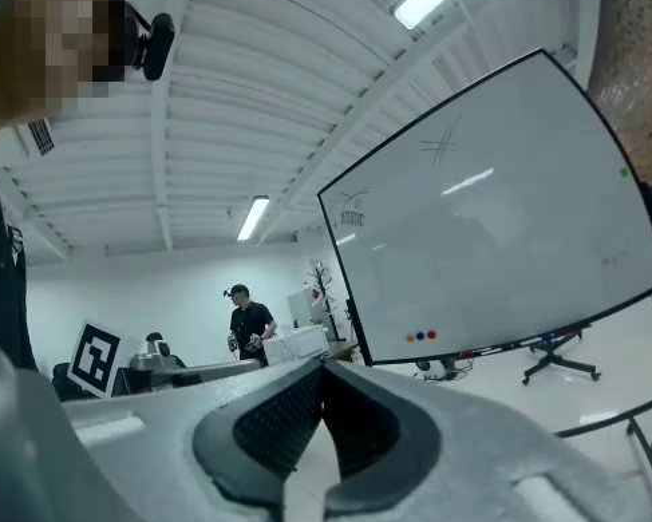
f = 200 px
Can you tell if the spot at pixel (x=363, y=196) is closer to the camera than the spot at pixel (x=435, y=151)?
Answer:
No.
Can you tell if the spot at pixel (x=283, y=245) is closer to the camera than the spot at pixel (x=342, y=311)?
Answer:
No.
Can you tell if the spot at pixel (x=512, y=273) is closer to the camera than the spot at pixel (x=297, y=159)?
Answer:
Yes.
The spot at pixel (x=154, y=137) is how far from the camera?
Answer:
Approximately 47 inches.
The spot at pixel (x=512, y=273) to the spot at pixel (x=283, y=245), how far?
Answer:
Approximately 161 inches.
